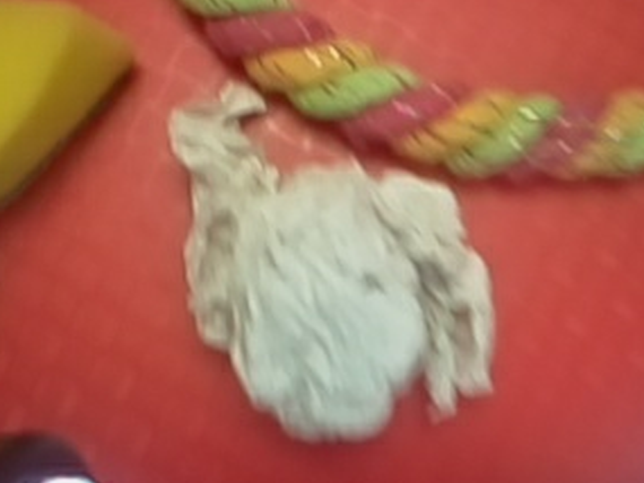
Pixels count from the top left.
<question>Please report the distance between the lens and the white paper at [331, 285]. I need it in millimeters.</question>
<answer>about 118 mm</answer>
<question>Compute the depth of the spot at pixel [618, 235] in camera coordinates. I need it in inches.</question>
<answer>about 6.3 in</answer>
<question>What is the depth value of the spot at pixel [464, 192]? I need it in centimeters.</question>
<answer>about 15.8 cm</answer>
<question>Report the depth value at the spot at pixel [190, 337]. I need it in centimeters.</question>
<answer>about 15.6 cm</answer>
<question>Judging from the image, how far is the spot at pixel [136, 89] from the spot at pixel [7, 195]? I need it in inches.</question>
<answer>about 1.3 in</answer>
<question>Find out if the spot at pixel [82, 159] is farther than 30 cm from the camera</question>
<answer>nope</answer>
